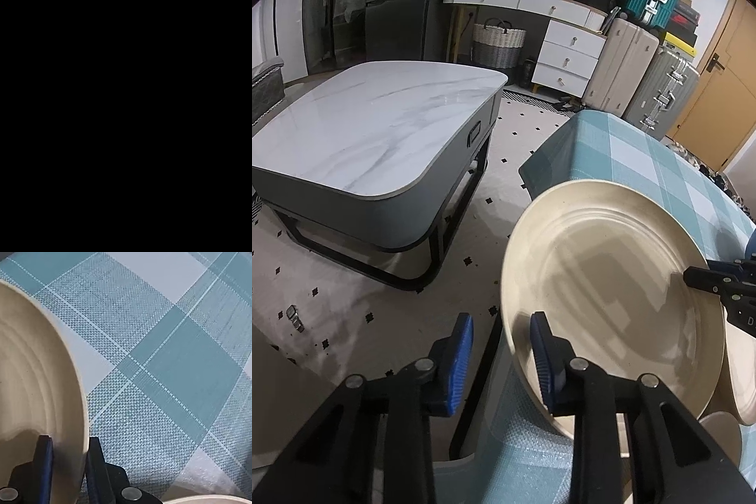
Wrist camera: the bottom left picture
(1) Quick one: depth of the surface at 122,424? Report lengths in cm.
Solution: Its depth is about 13.6cm.
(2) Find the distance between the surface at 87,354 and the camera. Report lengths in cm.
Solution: Around 14.5cm.
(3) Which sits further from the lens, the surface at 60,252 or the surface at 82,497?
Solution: That would be the surface at 60,252.
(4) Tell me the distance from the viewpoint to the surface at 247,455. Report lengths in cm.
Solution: Roughly 15.2cm.
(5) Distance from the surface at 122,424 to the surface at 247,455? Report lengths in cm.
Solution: Approximately 8.9cm.
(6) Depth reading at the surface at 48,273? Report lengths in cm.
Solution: Maybe 16.0cm.
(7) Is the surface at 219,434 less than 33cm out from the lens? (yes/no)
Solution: yes
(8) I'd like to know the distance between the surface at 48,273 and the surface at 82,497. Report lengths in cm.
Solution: That's roughly 14.2cm.
